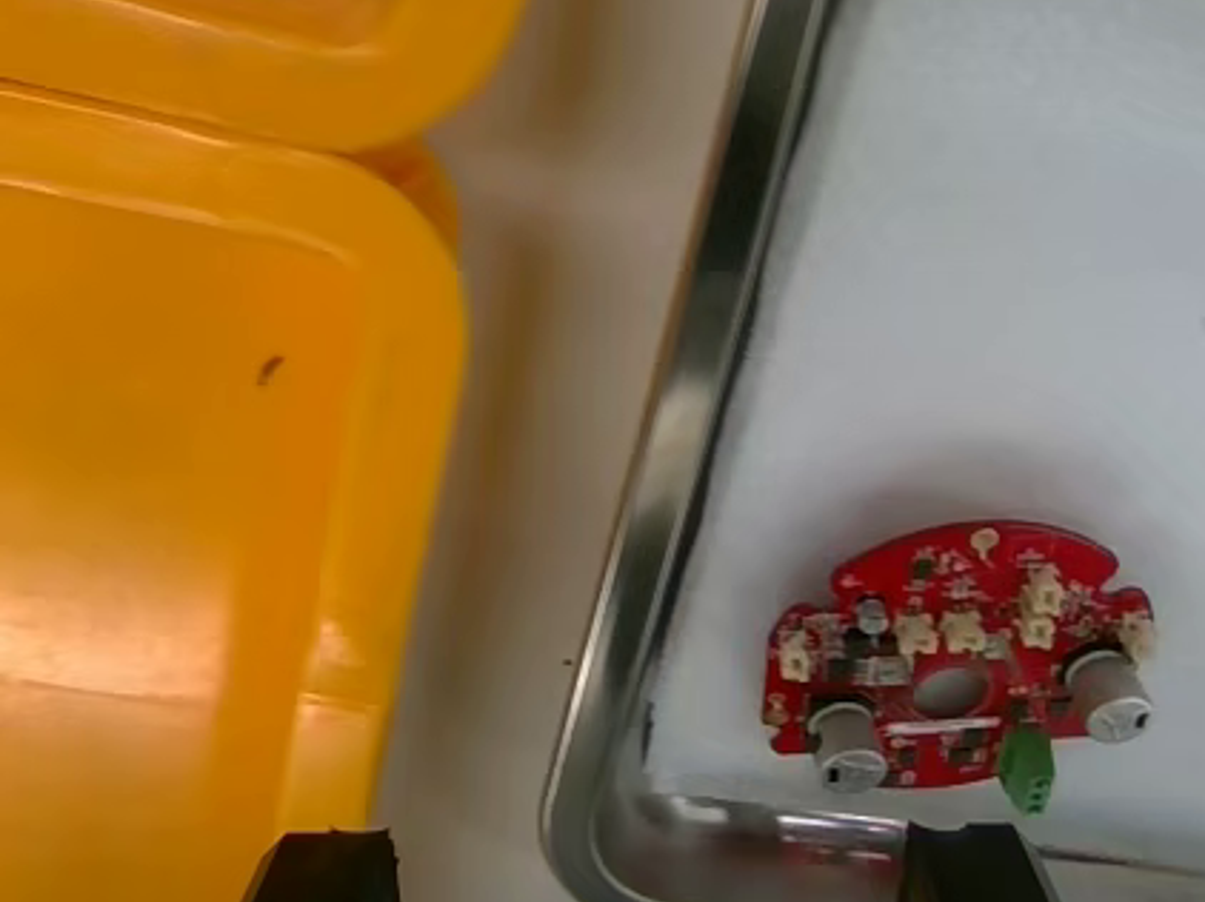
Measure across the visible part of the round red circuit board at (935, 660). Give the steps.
True size ≈ 8.6 cm
Edges: (772, 731), (1105, 588)
Size in the image = √((1105 - 772)² + (731 - 588)²) = 362 px
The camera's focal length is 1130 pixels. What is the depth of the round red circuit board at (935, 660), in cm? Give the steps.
Depth = focal length × true size / size in the image = 1130 × 8.6 / 362 = 26.8 cm
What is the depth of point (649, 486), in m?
0.23
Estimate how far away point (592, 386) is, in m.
0.25
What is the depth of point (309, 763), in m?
0.19
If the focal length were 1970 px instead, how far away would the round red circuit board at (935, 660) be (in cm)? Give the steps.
Depth = focal length × true size / size in the image = 1970 × 8.6 / 362 = 46.8 cm
